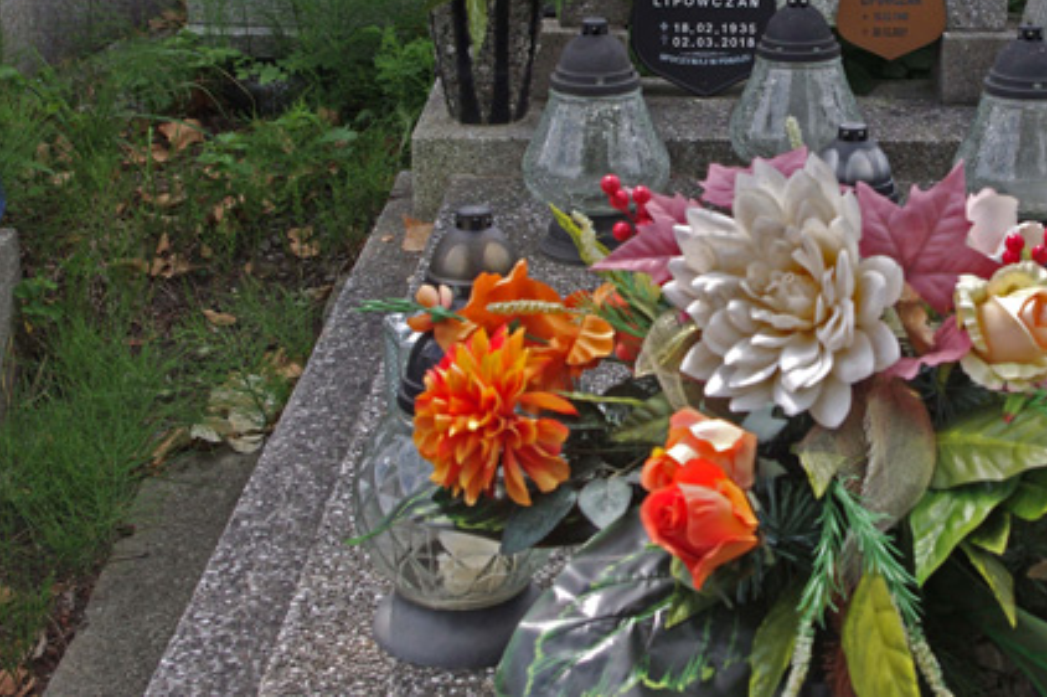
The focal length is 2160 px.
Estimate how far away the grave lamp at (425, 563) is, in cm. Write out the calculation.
Edge pixels: (400, 316), (456, 671)
Physical size ≈ 25.1 cm
Apparent size = √((456 - 400)² + (671 - 316)²) = 359 px
Depth = focal length · physical size / apparent size = 2160 · 25.1 / 359 = 151.0 cm
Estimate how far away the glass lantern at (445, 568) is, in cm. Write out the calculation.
Edge pixels: (401, 316), (459, 671)
Physical size ≈ 25.1 cm
Apparent size = √((459 - 401)² + (671 - 316)²) = 360 px
Depth = focal length · physical size / apparent size = 2160 · 25.1 / 360 = 150.6 cm
